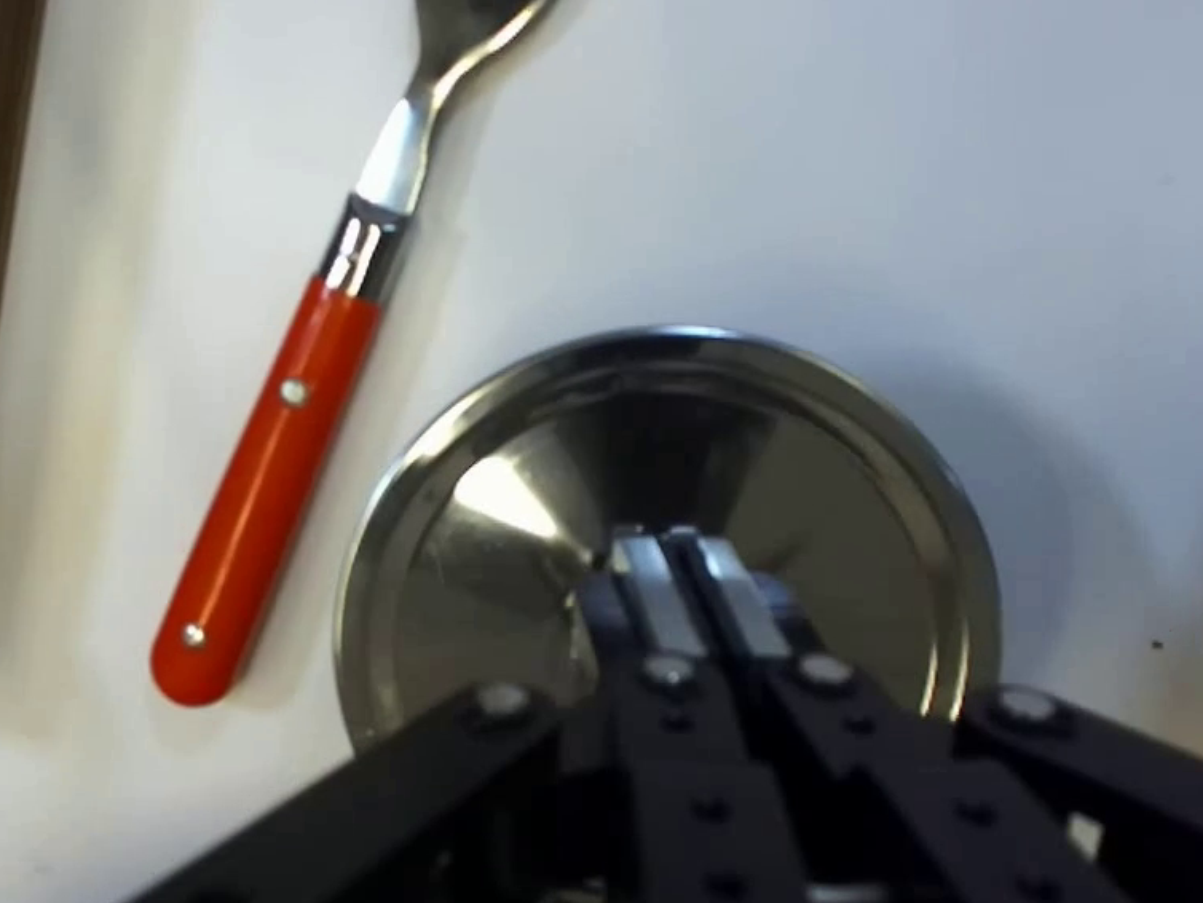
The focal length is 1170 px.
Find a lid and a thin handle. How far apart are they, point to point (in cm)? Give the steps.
Lid: at (656, 429), depth: about 17.8 cm
Thin handle: at (281, 453), depth: about 20.7 cm
Offset across the image: about 6.1 cm
Depth offset = 20.7 - 17.8 = 2.9 cm
Distance = sqrt(offset across the image^2 + depth offset^2) = sqrt(6.1^2 + 2.9^2) = 6.8 cm
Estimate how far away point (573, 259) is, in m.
0.200
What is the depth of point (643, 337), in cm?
17.5
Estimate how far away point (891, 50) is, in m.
0.183
